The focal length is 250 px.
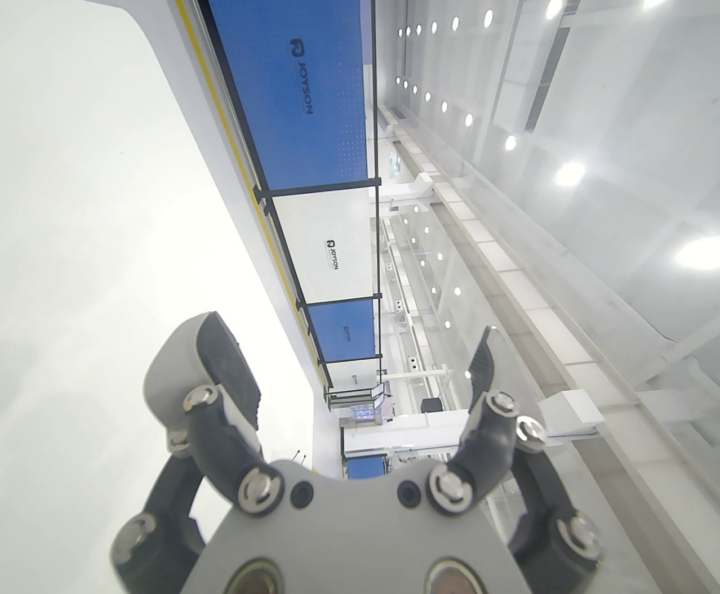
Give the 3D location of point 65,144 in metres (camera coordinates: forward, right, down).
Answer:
(0.167, -0.201, -0.104)

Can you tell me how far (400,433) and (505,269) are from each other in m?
2.700

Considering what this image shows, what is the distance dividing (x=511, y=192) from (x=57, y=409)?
450.0 centimetres

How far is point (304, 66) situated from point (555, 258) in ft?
10.965

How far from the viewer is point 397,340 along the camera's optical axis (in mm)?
4847

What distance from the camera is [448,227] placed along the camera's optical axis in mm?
4974

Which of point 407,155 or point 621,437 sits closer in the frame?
point 621,437

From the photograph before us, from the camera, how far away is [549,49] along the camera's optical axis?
284.0cm

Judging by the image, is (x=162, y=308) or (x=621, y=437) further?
(x=621, y=437)

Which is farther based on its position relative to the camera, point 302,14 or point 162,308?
point 302,14

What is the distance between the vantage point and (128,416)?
20.4 cm

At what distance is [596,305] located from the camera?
2.802m

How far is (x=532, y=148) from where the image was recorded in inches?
127.74

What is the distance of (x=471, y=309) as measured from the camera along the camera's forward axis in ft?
14.648

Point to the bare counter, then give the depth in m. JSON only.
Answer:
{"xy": [112, 169], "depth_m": 0.201}

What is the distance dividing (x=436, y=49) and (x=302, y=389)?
6438mm

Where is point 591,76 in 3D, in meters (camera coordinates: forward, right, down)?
(2.495, 2.177, -2.079)

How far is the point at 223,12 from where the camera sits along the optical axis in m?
1.235
